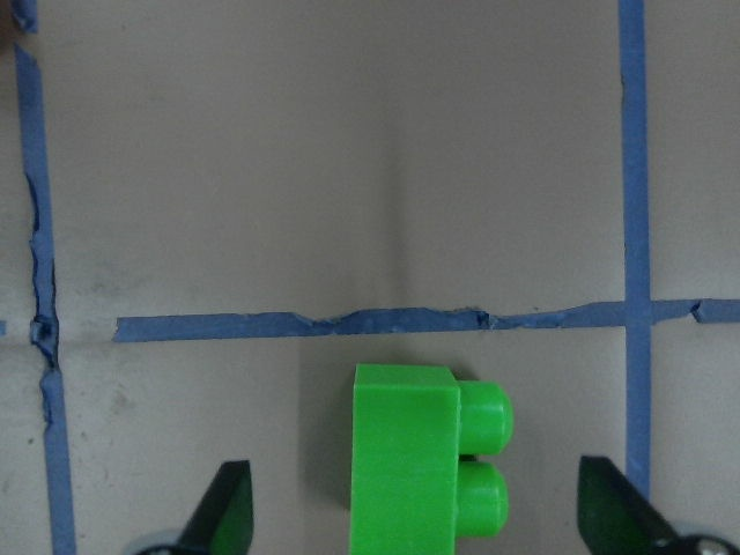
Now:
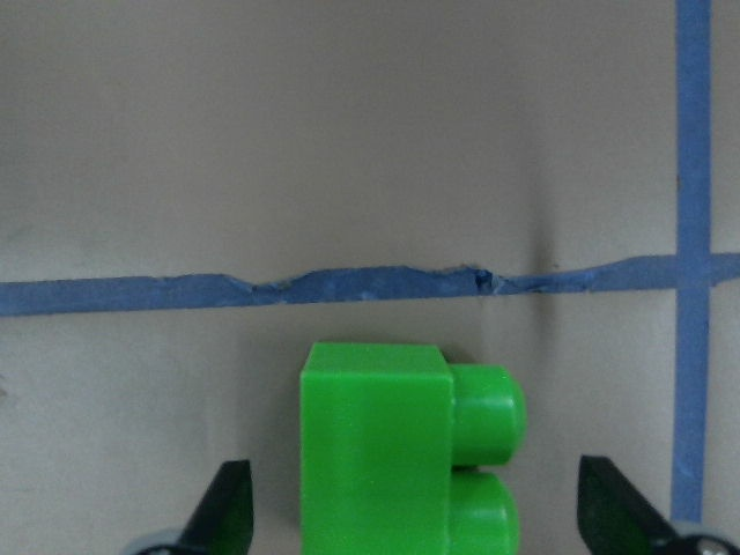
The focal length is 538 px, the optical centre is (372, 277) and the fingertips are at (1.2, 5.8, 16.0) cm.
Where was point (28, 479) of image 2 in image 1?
[139, 466]
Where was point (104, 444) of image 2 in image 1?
[198, 439]
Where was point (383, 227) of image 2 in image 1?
[408, 278]
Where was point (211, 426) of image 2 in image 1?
[278, 426]
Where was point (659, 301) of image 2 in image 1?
[613, 335]
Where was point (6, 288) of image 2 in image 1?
[130, 321]
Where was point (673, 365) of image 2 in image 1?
[624, 383]
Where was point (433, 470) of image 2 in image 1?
[445, 457]
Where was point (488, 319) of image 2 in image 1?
[486, 347]
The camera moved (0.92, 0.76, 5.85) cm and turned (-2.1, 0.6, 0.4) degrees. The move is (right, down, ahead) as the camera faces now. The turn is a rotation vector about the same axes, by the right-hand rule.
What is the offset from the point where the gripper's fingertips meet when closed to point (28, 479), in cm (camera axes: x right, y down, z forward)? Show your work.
In image 1: (139, 466)
Lens distortion: small
With the camera's turn undone = (139, 466) rotated by (2.1, -0.6, -0.4) degrees = (136, 447)
Shift in x = 136 - 28 = 108 px
Pixels from centre = 136 - 372 = -236 px
Depth = (focal length * move right - pixels from centre * move ahead) / shift = (538 * 0.92 - (-236) * 5.85) / 108 = (494.96 - (-1380.6)) / 108 = 1875.56 / 108 = 17.4 cm
Right of the camera = (x - centre x) * depth / focal length = (28 - 372) * 17.4 / 538 = -11.1 cm
Down from the camera = (y - centre y) * depth / focal length = (479 - 277) * 17.4 / 538 = 6.5 cm
Offset = (right, down, depth) - fingertips = (-11.1, 6.5, 17.4) - (1.2, 5.8, 16.0) = (-12.3, 0.7, 1.4) cm
Is that point where the fingertips would close? no
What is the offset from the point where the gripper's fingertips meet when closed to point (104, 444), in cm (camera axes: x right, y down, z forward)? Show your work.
In image 1: (198, 439)
Lens distortion: small
With the camera's turn undone = (198, 439) rotated by (2.1, -0.6, -0.4) degrees = (195, 419)
Shift in x = 195 - 104 = 91 px
Pixels from centre = 195 - 372 = -177 px
Depth = (focal length * move right - pixels from centre * move ahead) / shift = (538 * 0.92 - (-177) * 5.85) / 91 = (494.96 - (-1035.45)) / 91 = 1530.41 / 91 = 16.8 cm
Right of the camera = (x - centre x) * depth / focal length = (104 - 372) * 16.8 / 538 = -8.4 cm
Down from the camera = (y - centre y) * depth / focal length = (444 - 277) * 16.8 / 538 = 5.2 cm
Offset = (right, down, depth) - fingertips = (-8.4, 5.2, 16.8) - (1.2, 5.8, 16.0) = (-9.6, -0.6, 0.8) cm
Is that point where the fingertips would close? no
